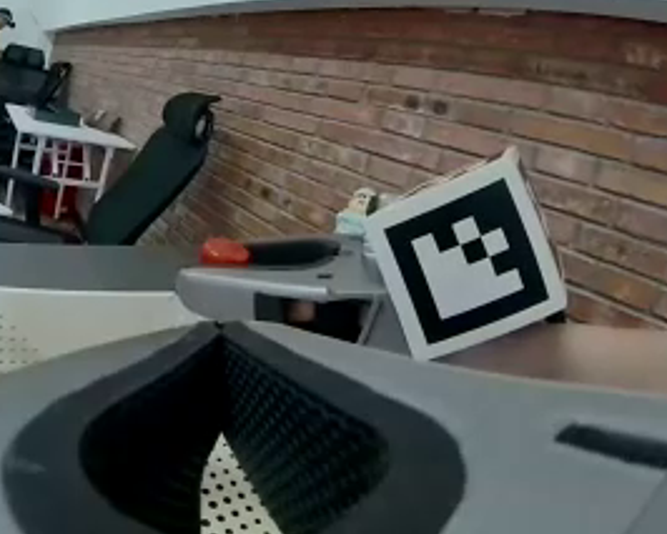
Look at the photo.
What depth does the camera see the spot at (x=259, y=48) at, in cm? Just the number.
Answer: 114
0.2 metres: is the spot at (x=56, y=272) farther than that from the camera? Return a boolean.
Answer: True
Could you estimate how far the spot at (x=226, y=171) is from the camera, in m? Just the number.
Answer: 1.28
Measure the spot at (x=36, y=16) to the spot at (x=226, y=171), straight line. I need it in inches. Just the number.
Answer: 159
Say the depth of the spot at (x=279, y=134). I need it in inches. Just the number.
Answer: 44
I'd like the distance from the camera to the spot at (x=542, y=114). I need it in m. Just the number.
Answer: 0.73
